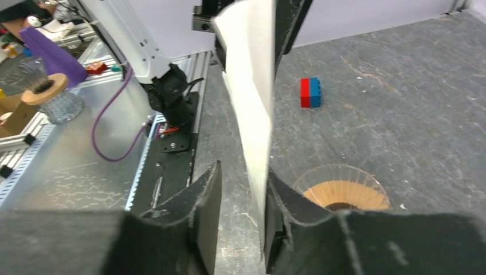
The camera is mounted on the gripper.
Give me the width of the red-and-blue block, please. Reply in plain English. Around 4.0 cm across.
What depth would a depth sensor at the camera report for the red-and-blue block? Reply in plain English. 54.6 cm or so.
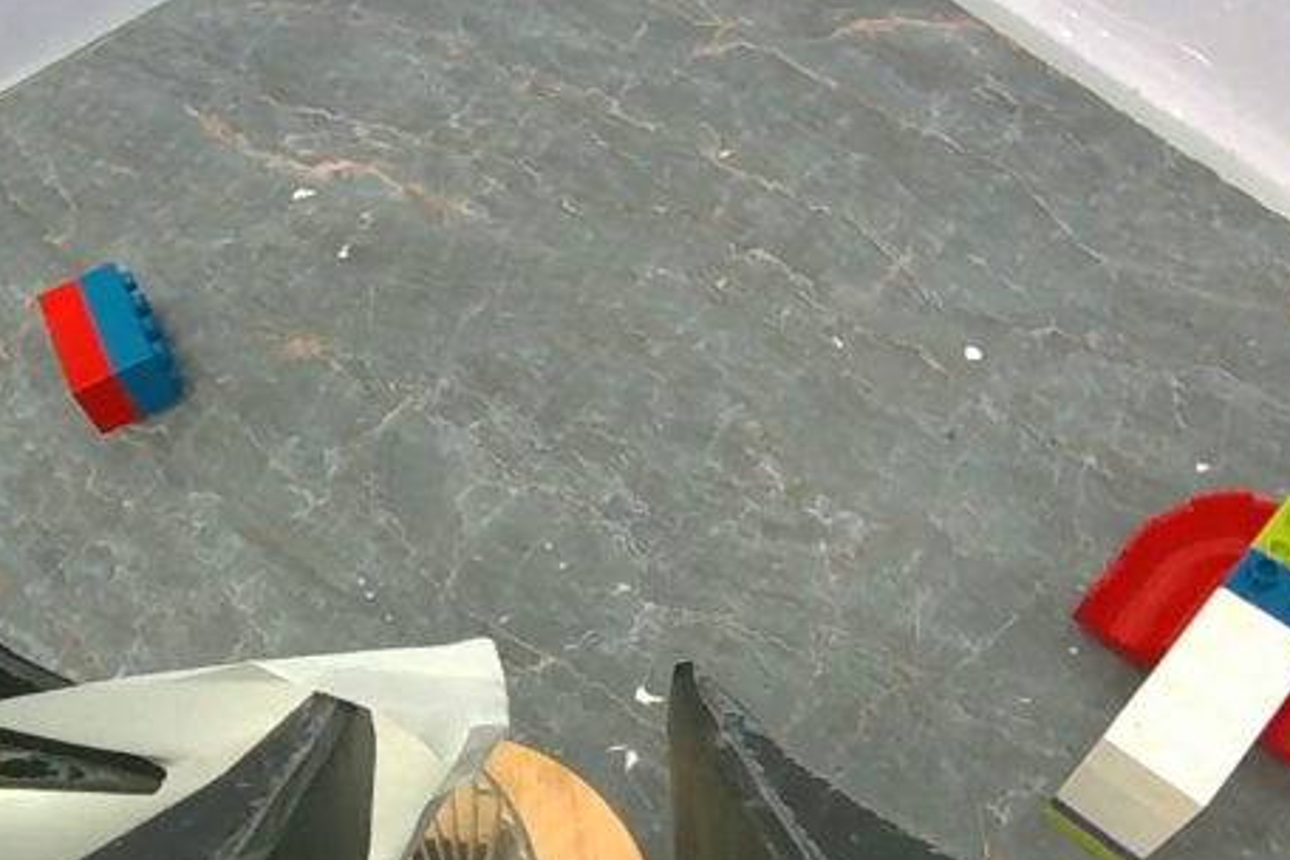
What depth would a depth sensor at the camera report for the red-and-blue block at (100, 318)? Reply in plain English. 53.5 cm or so.
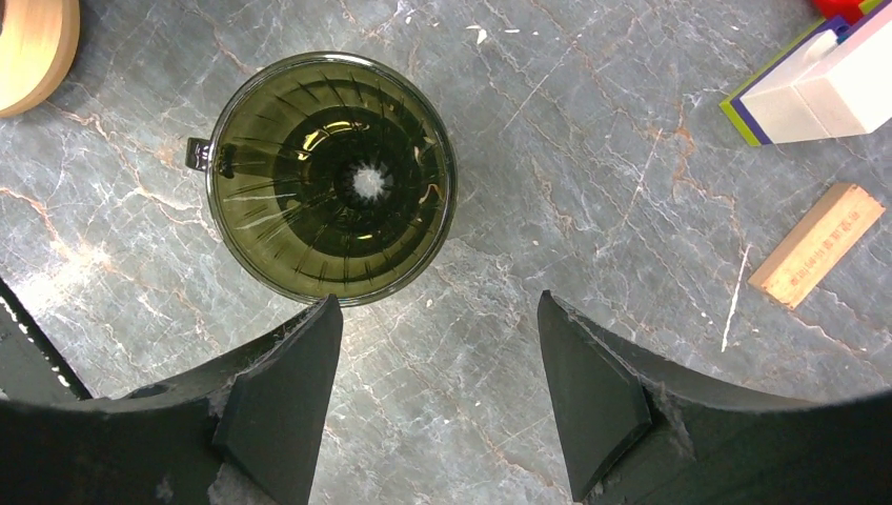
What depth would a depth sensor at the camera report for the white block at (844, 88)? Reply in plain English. 18.4 cm or so.
